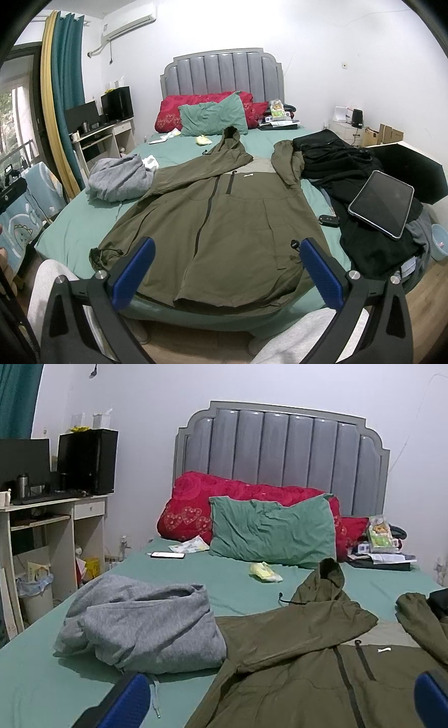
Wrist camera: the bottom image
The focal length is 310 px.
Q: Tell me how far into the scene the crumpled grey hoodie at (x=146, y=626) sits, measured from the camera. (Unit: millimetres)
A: 567 millimetres
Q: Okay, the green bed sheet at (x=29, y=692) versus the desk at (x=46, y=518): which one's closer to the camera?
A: The green bed sheet
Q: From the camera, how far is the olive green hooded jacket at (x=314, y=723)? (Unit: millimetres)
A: 437 millimetres
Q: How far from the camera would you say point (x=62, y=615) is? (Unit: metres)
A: 0.782 metres
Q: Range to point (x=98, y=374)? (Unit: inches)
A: 78.8 inches
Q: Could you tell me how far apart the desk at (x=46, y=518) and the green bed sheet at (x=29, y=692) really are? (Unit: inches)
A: 54.7 inches
